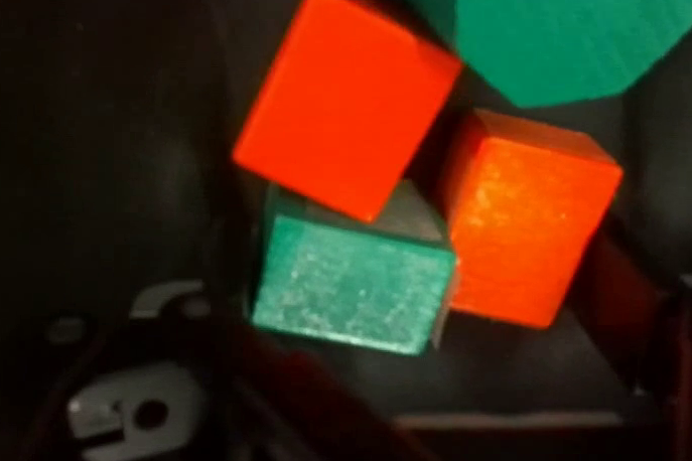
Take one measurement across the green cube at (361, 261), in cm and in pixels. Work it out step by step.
True size ≈ 3.2 cm
Edges: (266, 248), (453, 274)
Size in pixels = √((453 - 266)² + (274 - 248)²) = 189 px
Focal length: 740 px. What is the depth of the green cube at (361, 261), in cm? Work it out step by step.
Depth = focal length × true size / size in pixels = 740 × 3.2 / 189 = 12.5 cm
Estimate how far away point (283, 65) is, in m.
0.115
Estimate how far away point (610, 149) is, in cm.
16.0
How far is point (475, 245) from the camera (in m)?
0.138
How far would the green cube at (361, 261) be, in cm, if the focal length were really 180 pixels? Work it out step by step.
Depth = focal length × true size / size in pixels = 180 × 3.2 / 189 = 3.0 cm
